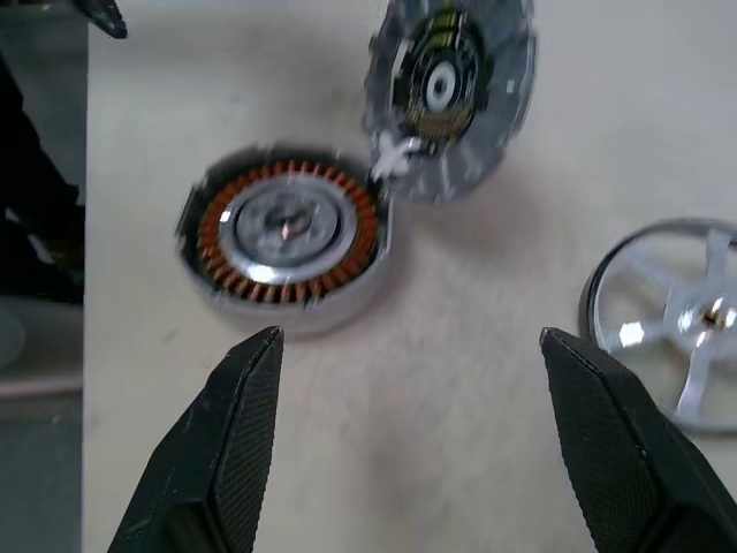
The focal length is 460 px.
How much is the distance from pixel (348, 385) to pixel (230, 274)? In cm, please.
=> Estimated: 6.4 cm.
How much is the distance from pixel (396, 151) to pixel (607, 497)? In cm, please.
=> Estimated: 14.5 cm.
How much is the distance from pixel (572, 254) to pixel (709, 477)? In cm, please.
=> Estimated: 15.0 cm.
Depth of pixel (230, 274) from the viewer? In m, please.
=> Roughly 0.181 m.
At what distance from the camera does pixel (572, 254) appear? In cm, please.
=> Looks like 20.1 cm.
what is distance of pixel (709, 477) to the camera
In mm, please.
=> I'd say 63 mm.
